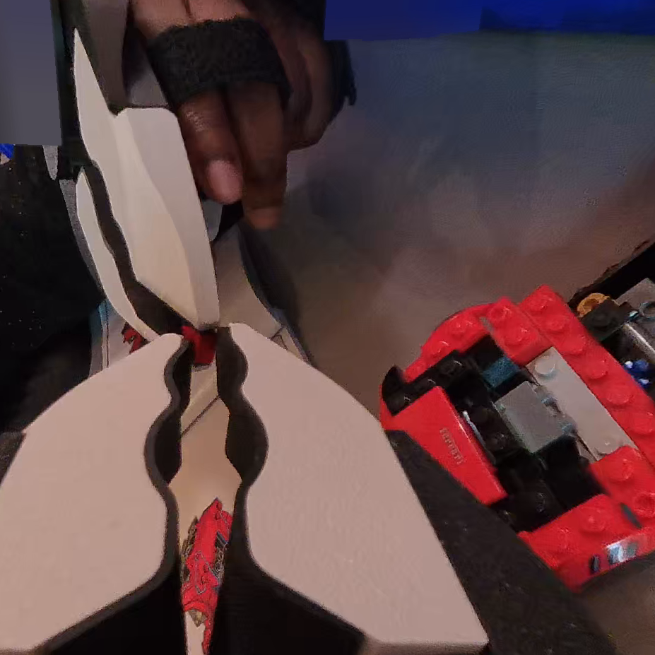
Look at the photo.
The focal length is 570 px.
### Of the two, the point at (554, 4) and the point at (153, 243), which one is farther back? Tell me briefly.
The point at (554, 4).

### Could you work out the distance between the point at (554, 4) and the point at (191, 581)? Round it. Answer in a sentence.
The distance is about 23 cm.

### The point at (22, 497) — depth? Round it. Tell me briefly.
Around 7 cm.

